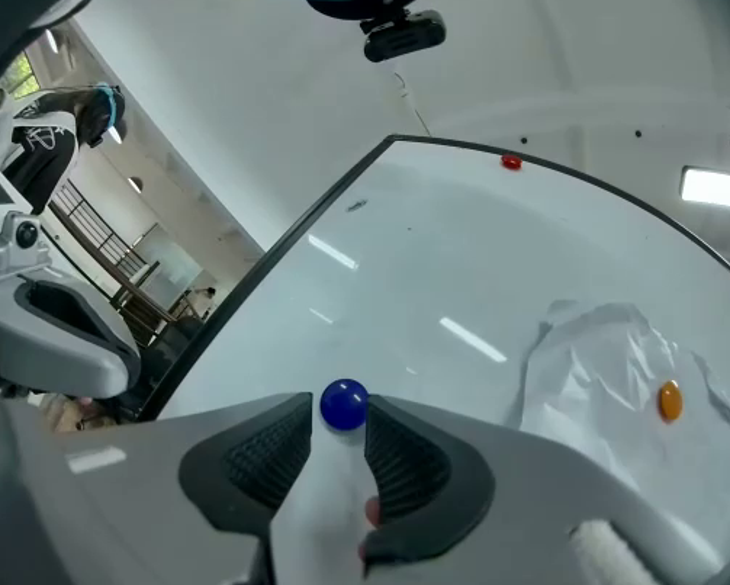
The point at (x=134, y=262) appears at a camera distance of 3.34 metres.
The camera is separated from the point at (x=517, y=301) by 0.15 metres.
A straight line from the point at (x=134, y=262) to the point at (x=315, y=379) would be 6.07 metres long.
Looking through the camera, the point at (x=269, y=116) is about 2.08 metres away.
The point at (x=412, y=449) is at a depth of 0.07 metres.
The range from the camera to the point at (x=367, y=89) is 1.75 metres.
Going straight from the point at (x=367, y=89) to the point at (x=412, y=449) covers 2.70 metres.
Taking depth into account, the point at (x=269, y=116) and the point at (x=517, y=301) are 3.15 metres apart.
